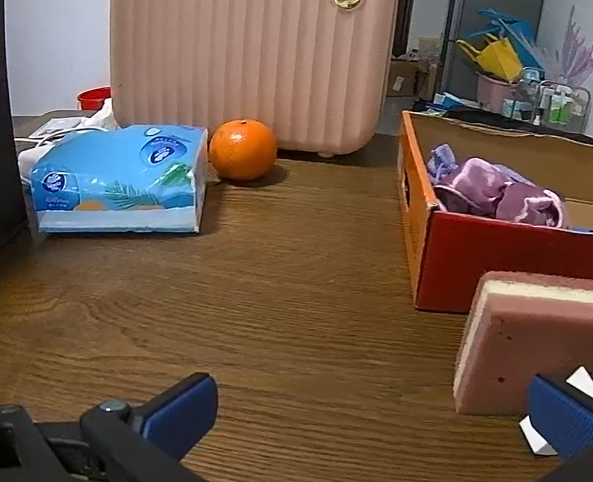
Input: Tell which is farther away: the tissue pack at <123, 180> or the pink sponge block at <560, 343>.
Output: the tissue pack
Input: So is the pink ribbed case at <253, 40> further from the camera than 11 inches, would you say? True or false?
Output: true
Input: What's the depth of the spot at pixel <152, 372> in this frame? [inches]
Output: 9.6 inches
